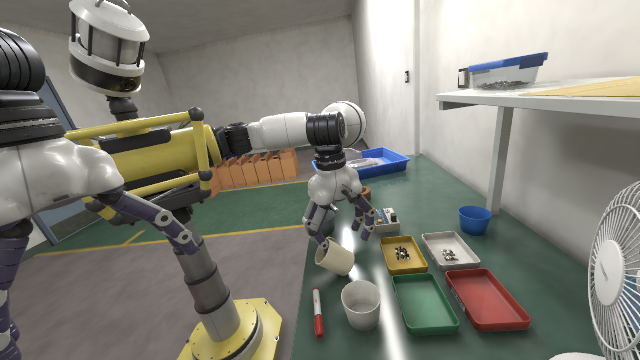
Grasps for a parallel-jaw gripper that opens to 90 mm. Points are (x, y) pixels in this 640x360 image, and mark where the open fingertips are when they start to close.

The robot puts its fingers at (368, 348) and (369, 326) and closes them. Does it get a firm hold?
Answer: No

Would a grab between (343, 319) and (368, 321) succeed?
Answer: No

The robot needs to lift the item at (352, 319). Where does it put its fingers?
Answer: [[346, 322], [382, 315]]

